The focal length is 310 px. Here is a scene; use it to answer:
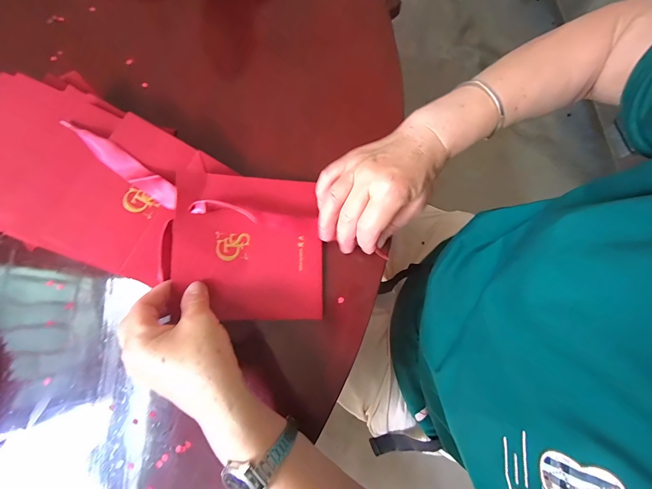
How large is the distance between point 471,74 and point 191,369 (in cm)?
159.8

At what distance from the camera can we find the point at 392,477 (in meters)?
1.032

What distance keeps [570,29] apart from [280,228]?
12.19 inches

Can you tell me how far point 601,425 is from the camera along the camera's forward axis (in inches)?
6.60

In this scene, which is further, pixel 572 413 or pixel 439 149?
pixel 439 149

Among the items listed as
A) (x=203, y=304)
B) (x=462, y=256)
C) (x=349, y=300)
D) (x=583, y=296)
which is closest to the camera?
(x=583, y=296)

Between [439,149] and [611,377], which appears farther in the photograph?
[439,149]

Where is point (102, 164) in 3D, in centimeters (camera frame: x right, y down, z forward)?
(-20.7, -7.4, 28.3)

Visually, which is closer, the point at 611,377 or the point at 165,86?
the point at 611,377

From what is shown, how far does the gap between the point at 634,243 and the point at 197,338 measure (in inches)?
11.31

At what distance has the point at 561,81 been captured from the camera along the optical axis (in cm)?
26.2

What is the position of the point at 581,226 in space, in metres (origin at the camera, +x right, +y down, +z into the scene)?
(0.177, -0.013, 0.212)

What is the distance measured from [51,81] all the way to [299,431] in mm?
419

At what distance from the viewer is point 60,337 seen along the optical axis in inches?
18.44

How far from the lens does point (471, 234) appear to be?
36.4 centimetres

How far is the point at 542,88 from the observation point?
0.867 ft

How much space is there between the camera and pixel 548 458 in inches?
7.06

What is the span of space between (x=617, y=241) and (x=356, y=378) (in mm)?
335

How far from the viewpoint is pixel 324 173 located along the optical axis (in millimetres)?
283

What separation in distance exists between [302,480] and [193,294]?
0.546ft

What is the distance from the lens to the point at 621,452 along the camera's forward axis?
15.6 cm

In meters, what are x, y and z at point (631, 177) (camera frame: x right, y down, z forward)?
(0.207, -0.046, 0.207)

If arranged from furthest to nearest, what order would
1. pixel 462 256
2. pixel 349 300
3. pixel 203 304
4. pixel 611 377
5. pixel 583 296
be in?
pixel 462 256
pixel 349 300
pixel 203 304
pixel 583 296
pixel 611 377
